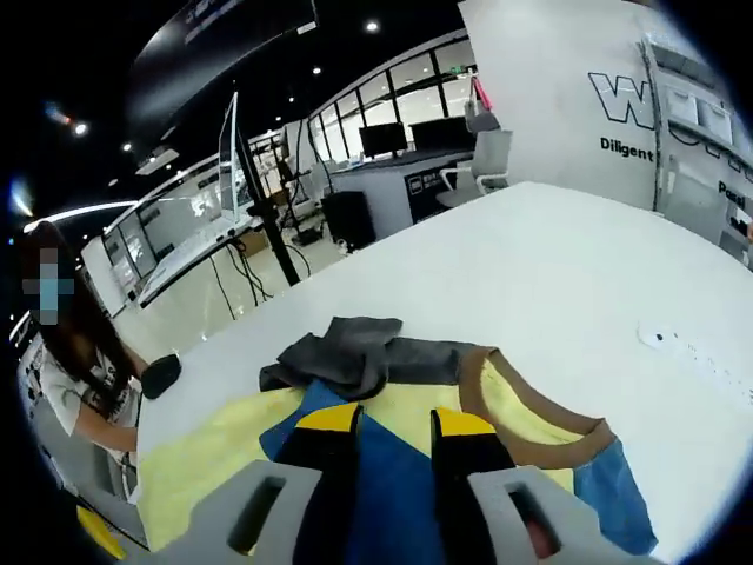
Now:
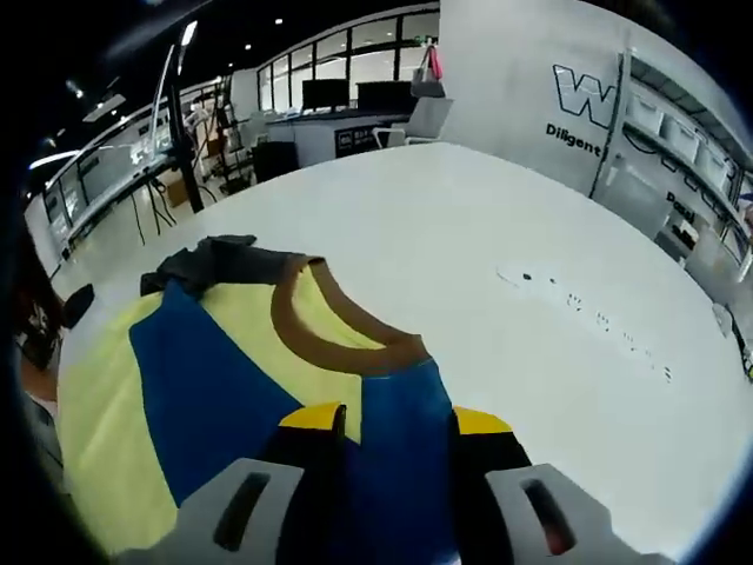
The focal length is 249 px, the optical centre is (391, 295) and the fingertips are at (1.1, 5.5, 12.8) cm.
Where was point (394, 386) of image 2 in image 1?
[594, 471]
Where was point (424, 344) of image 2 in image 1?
[608, 425]
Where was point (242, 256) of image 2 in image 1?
[401, 350]
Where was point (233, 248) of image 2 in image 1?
[389, 343]
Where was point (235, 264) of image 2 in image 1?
[396, 360]
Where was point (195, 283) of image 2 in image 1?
[364, 391]
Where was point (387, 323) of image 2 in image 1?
[577, 412]
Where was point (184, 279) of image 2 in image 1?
[345, 385]
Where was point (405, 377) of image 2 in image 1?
[601, 460]
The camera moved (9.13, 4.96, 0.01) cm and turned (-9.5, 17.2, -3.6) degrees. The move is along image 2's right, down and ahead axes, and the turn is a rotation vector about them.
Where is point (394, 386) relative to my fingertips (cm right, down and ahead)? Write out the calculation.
In image 1: (594, 471)
Lens distortion: too large to triangulate
Depth ~ 14.2 cm
Right of the camera ~ 0.2 cm
Down from the camera ~ 5.5 cm
Offset = (right, down, depth) - fingertips = (0.2, 5.5, 14.2) - (1.1, 5.5, 12.8) = (-0.9, 0.0, 1.4) cm
Would the fingertips close on that exact spot? maybe
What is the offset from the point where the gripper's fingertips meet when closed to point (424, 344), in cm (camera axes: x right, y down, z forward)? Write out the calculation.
In image 1: (608, 425)
Lens distortion: too large to triangulate
Depth ~ 16.8 cm
Right of the camera = (x - centre x) * depth / focal length = (424 - 391) * 16.8 / 249 = 2.2 cm
Down from the camera = (y - centre y) * depth / focal length = (344 - 295) * 16.8 / 249 = 3.3 cm
Offset = (right, down, depth) - fingertips = (2.2, 3.3, 16.8) - (1.1, 5.5, 12.8) = (1.1, -2.2, 4.0) cm
Would the fingertips close on that exact spot? no
